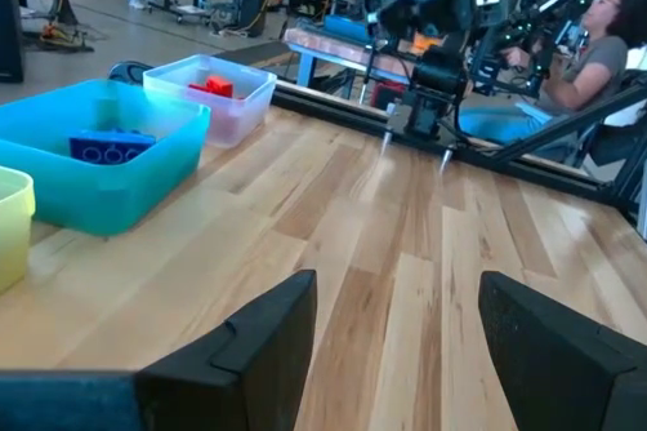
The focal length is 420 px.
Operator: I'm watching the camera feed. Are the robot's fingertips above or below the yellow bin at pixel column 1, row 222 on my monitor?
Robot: The robot's fingertips appear below the yellow bin at pixel column 1, row 222 in the picture.
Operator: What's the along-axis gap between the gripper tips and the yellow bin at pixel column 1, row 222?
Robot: 12.5 cm more.
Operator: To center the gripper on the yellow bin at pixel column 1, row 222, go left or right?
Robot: Should be left.
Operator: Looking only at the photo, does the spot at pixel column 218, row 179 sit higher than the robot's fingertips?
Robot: Yes.
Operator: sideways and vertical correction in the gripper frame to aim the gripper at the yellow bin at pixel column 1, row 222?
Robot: Shift 22.0 cm left and 2.7 cm down.
